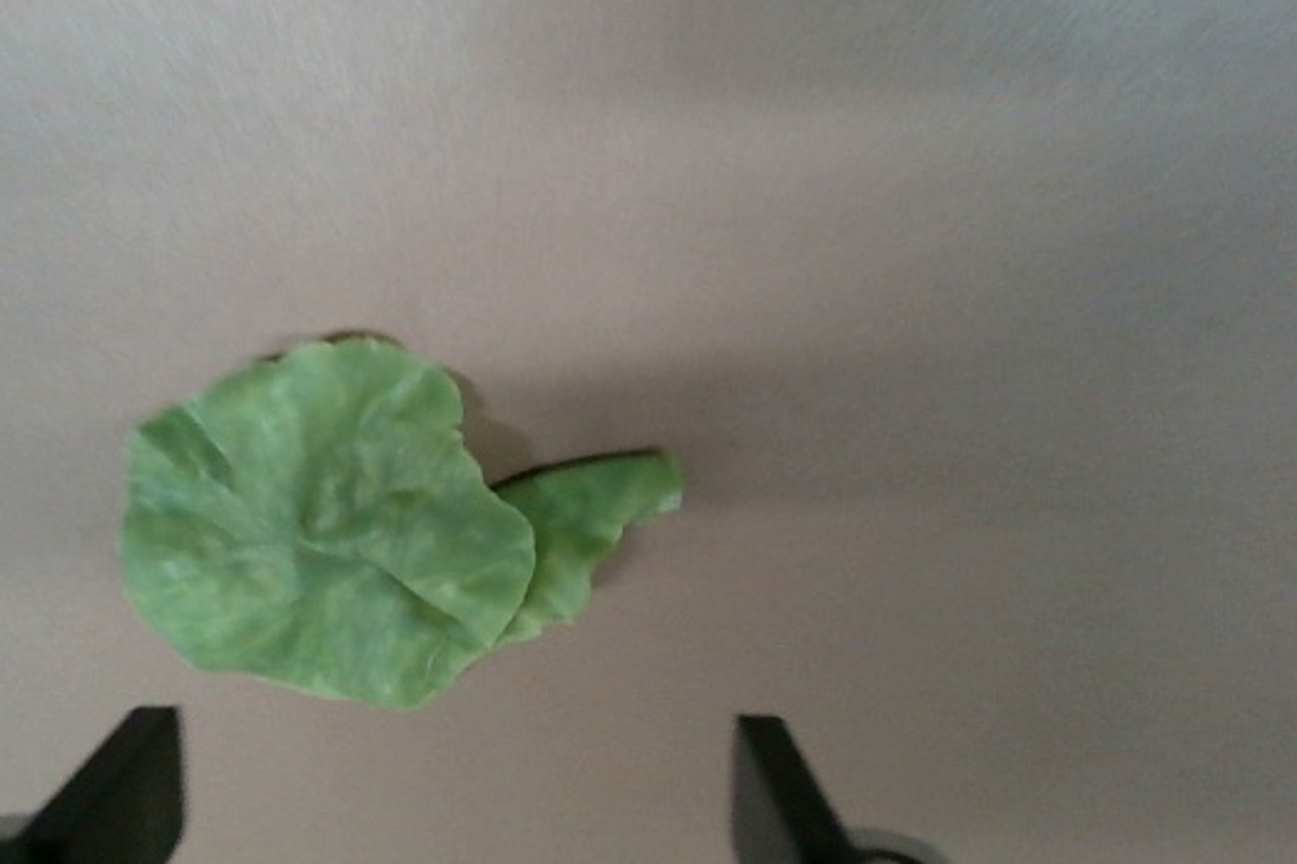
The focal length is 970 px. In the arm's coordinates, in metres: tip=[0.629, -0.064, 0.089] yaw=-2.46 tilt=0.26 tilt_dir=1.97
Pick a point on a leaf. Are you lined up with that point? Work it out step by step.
Leaf: at (322, 546)
Going straight down, the gripper lands at: (502, 542)
Gap right in the image ≈ -0.048 m
Gap up in the image ≈ -0.006 m
Image right, in the arm's axes = (cos(yaw), sin(yaw)) = (cos(-2.46), sin(-2.46)) = (-0.777, -0.630)
Image up, in the arm's axes = (-sin(yaw), cos(yaw)) = (0.630, -0.777)
Move = gap right · image right + gap up · image up = -0.048 · (-0.777, -0.630) + (-0.006) · (0.630, -0.777) = (0.034, 0.035) m
New position = tip + move = (0.629, -0.064) + (0.034, 0.035) = (0.663, -0.029) m
Length of the move = √(0.034² + 0.035²) = 0.049 m
Lined up (within 0.02 m)? 0.049 ≥ 0.02, so no
